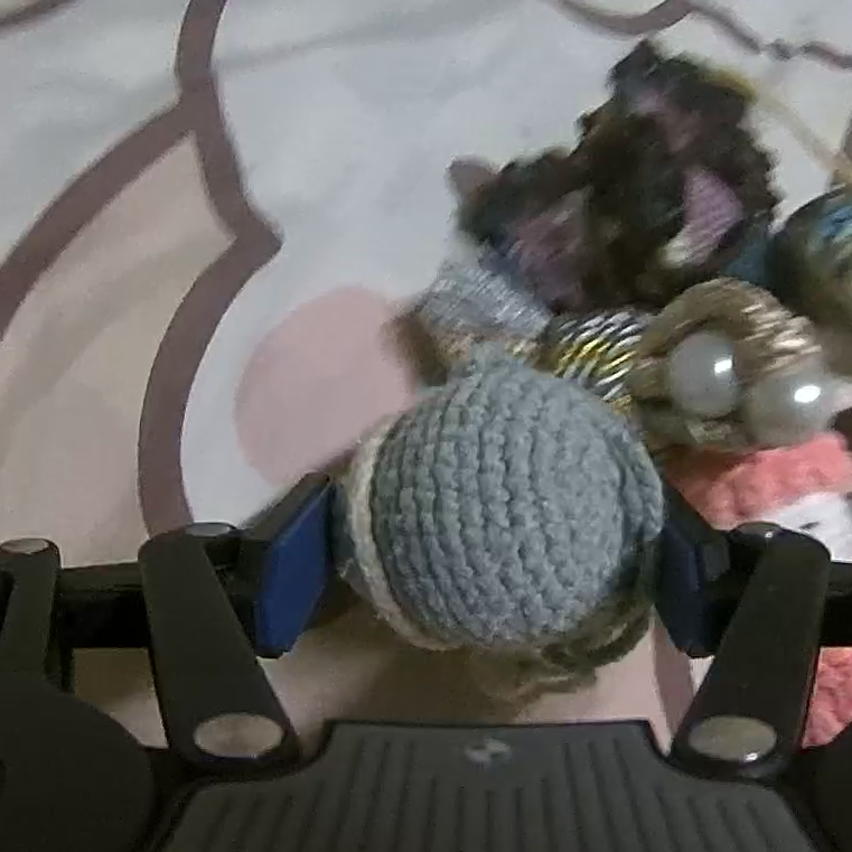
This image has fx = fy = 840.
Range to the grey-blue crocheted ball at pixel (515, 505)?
about 11.9 centimetres

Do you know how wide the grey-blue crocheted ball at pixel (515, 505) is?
about 4.6 centimetres

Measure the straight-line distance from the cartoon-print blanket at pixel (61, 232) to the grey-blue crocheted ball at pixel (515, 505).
about 14.8 centimetres

